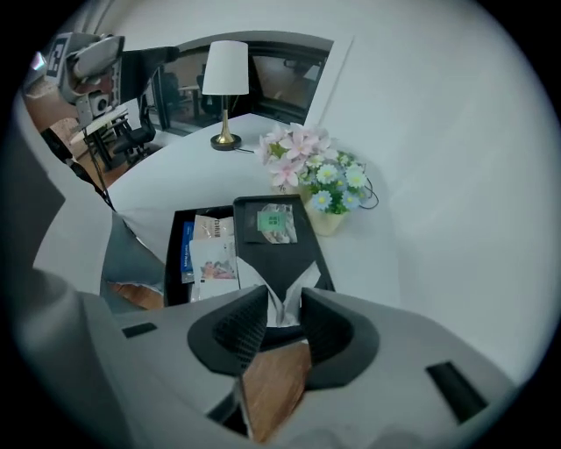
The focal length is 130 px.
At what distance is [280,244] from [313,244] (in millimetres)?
60

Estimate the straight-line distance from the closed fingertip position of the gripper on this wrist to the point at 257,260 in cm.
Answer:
9.7

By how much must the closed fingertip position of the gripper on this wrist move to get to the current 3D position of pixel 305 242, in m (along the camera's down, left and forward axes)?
(-0.018, -0.049, 0.122)

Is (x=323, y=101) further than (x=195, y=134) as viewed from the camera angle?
Yes

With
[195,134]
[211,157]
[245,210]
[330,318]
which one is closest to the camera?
[330,318]

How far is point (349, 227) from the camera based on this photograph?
0.375 metres

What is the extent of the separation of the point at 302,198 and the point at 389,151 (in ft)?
2.766

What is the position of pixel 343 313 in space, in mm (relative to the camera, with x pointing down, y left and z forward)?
(51, -34, 61)

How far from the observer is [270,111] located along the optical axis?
1.464 m

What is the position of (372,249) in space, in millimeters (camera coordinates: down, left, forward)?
(82, -272, 349)

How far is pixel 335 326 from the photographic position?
0.062 meters

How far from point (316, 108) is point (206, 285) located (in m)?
1.027

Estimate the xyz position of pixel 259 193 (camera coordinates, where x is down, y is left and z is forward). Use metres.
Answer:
(-0.084, 0.062, 0.374)

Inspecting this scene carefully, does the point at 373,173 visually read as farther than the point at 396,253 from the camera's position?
Yes

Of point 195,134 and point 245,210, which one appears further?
point 195,134

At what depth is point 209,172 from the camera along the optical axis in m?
0.380

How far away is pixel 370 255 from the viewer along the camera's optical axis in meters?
0.335

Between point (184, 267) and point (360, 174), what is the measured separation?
0.354 meters

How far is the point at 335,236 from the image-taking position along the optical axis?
1.129 ft

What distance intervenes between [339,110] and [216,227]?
0.944 meters

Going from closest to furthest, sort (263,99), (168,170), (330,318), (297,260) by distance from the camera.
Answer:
(330,318) < (297,260) < (168,170) < (263,99)

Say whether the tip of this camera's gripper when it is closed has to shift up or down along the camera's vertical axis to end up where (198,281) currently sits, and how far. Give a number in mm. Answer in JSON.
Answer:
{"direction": "down", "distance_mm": 48}

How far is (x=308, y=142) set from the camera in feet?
0.758

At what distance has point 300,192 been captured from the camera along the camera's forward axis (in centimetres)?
31.3

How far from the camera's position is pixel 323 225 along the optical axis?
306 millimetres

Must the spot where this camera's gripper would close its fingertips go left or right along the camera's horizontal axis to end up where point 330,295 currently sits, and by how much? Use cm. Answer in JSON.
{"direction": "right", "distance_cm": 4.3}

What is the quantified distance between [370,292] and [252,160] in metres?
0.554
